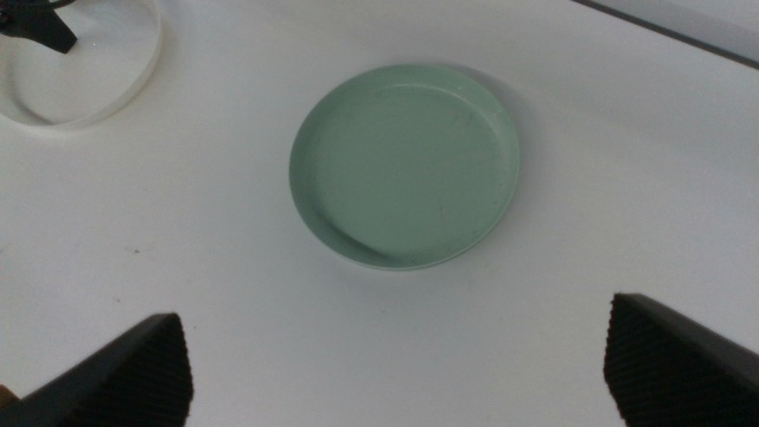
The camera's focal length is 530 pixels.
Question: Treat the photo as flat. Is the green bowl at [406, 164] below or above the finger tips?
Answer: The green bowl at [406, 164] appears above the finger tips in the photo.

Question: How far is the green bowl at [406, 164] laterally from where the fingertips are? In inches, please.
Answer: Should be 0.6 in to the right.

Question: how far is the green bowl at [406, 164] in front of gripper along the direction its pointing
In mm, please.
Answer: It's 328 mm.

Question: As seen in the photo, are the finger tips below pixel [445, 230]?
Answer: Yes.

